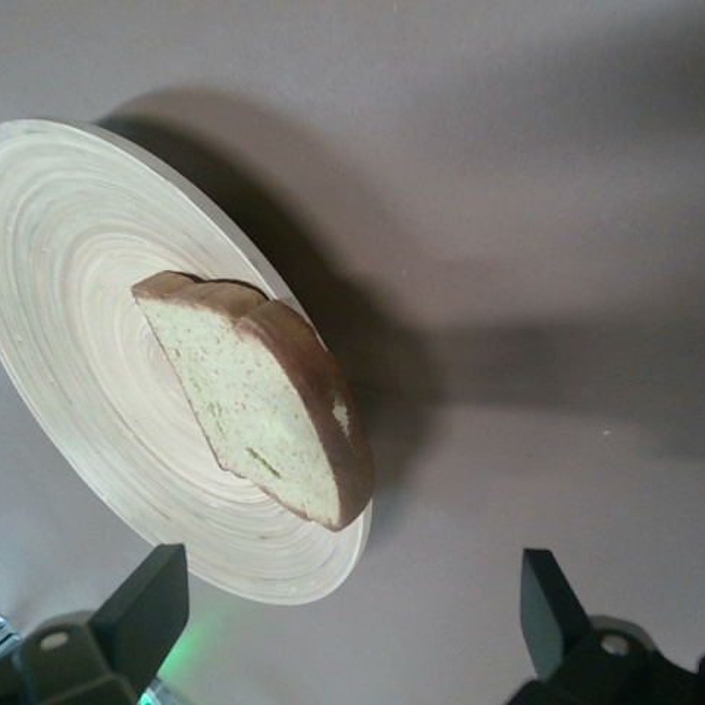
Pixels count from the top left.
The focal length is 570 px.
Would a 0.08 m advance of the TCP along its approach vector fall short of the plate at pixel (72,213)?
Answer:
yes
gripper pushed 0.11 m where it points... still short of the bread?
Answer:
no
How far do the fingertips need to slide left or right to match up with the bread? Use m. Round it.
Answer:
0.04 m left.
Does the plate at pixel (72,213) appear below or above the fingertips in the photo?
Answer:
In the photo, the plate at pixel (72,213) is above the fingertips.
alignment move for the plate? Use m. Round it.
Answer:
You'd go 0.16 m left and 0.12 m up.
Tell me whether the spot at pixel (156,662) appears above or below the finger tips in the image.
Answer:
The spot at pixel (156,662) appears below the finger tips in the image.
